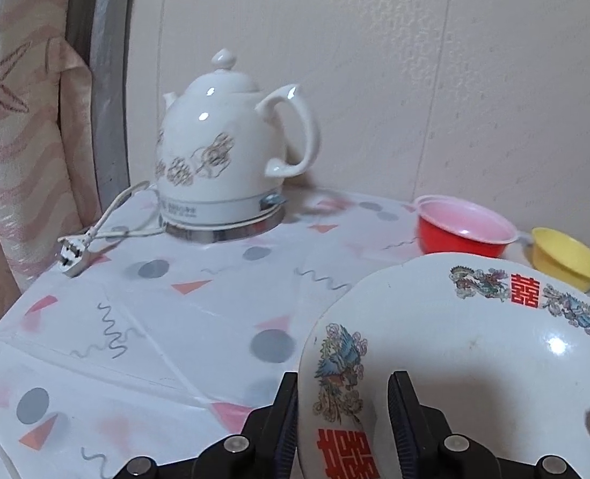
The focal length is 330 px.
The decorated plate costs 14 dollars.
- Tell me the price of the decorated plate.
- 14 dollars
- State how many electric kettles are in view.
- one
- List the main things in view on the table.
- kettle, power plug, large decorated plate, red-and-pink bowl, yellow bowl
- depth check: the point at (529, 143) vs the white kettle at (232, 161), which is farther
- The point at (529, 143) sits farther back.
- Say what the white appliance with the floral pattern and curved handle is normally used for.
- boiling water
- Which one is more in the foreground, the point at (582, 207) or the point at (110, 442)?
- The point at (110, 442) is closer.
